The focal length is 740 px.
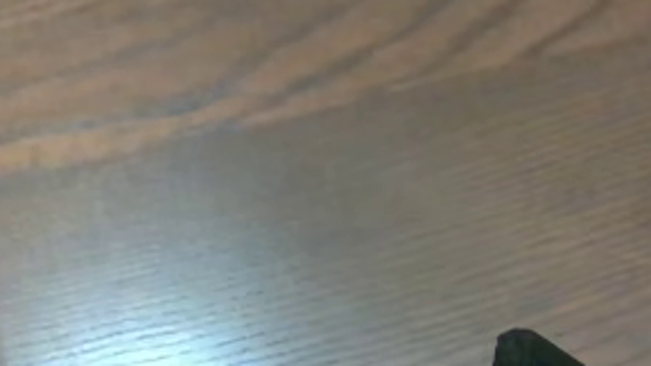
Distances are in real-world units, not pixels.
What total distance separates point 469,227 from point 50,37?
0.23 metres

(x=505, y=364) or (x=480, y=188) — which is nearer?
(x=505, y=364)

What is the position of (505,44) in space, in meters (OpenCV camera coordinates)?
(0.085, -0.067, 0.362)

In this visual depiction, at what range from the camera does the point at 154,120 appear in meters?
0.36

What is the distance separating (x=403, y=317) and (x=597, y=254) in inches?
3.79

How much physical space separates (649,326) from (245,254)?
19.4 cm

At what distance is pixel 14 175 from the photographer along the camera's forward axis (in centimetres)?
36.1

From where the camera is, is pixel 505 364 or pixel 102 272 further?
pixel 102 272

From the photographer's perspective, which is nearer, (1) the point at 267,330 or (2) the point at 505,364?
(2) the point at 505,364

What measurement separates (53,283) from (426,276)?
0.614 ft

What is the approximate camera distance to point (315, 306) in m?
0.37

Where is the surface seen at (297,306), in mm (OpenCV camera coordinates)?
(-15, 60, 372)

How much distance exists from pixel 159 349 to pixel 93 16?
0.563 ft

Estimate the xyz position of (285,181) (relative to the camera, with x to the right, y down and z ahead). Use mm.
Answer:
(-21, -1, 366)

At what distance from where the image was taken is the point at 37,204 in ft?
1.19

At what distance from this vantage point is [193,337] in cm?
37.2

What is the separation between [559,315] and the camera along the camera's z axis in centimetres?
37.6

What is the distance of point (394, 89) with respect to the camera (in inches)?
14.28

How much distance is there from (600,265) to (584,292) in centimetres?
1.5

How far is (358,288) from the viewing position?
1.220 ft

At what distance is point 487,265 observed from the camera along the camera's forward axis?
373 mm
